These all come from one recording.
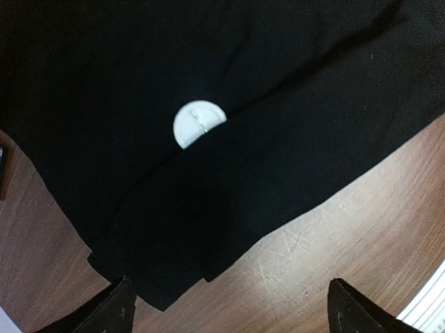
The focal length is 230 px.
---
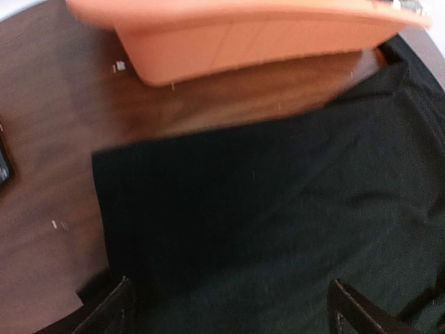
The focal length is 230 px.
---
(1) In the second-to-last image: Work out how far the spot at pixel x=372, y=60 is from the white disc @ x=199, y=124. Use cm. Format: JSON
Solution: {"result_cm": 16.8}
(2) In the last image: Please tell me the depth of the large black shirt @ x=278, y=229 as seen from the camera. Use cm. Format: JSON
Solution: {"result_cm": 16.6}
